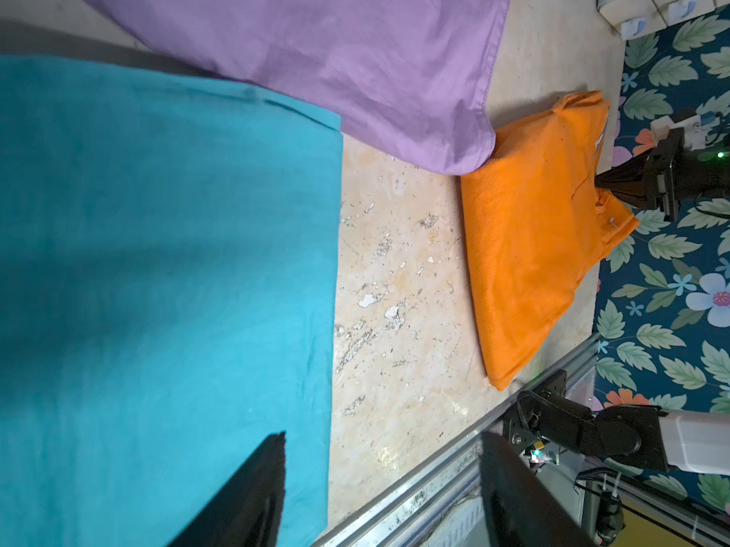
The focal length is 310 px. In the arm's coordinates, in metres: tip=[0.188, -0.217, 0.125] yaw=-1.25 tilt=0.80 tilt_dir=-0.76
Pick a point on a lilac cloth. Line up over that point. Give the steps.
Lilac cloth: pixel (389, 61)
Spot straight below the gripper: (274, 357)
Gap right in the picture ≈ 0.078 m
Gap up in the picture ≈ 0.162 m
Picture right, in the arm's axes = (cos(yaw), sin(yaw)) = (cos(-1.25), sin(-1.25)) = (0.315, -0.949)
Picture up, in the arm's axes = (-sin(yaw), cos(yaw)) = (0.949, 0.315)
Move = gap right · picture right + gap up · picture up = 0.078 · (0.315, -0.949) + 0.162 · (0.949, 0.315) = (0.178, -0.023) m
Goal = tip + move = (0.188, -0.217) + (0.178, -0.023) = (0.366, -0.240) m
Distance to move = √(0.178² + (-0.023)²) = 0.179 m
Already lined up (within 0.02 m)? 0.179 ≥ 0.02, so no
